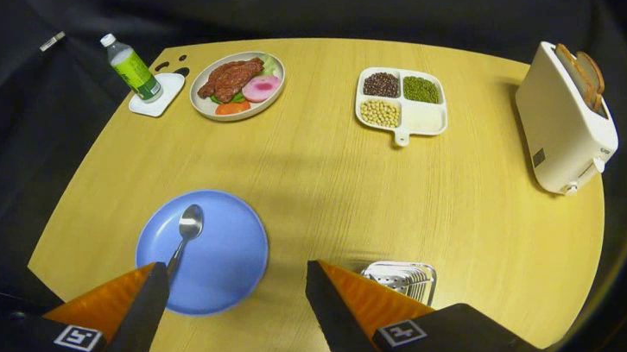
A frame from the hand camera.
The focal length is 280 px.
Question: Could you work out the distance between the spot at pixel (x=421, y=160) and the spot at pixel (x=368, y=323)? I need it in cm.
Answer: approximately 35.9 cm

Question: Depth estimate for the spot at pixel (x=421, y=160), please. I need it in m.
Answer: approximately 0.409 m

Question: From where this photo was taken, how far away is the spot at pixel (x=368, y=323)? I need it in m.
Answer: approximately 0.090 m

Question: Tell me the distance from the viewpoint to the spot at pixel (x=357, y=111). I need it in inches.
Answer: approximately 17.9 in

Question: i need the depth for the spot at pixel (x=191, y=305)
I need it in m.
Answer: approximately 0.308 m

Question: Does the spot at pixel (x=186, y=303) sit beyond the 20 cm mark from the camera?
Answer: yes

